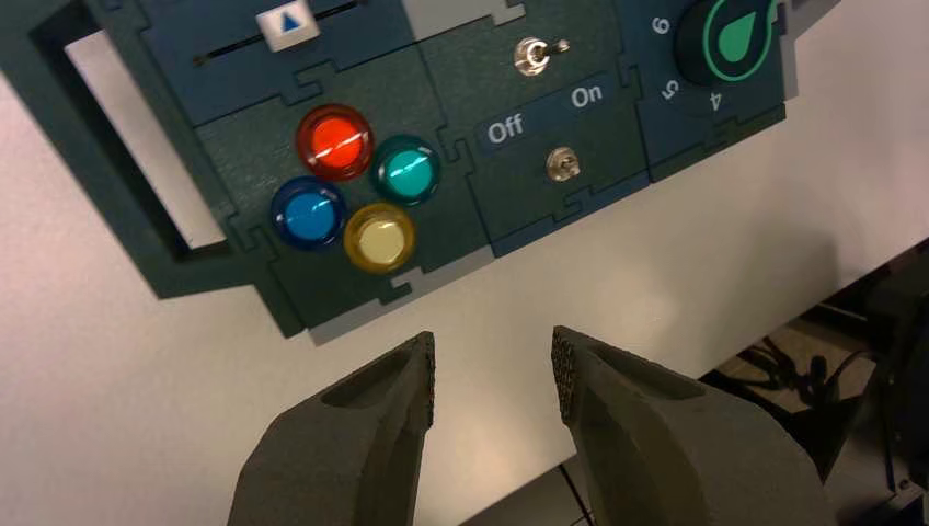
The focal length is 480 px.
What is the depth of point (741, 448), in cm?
7.1
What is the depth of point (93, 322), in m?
0.270
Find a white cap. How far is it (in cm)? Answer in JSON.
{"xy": [289, 22], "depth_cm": 17.7}
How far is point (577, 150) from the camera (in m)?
0.246
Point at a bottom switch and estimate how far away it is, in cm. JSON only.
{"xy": [563, 164], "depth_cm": 24.1}
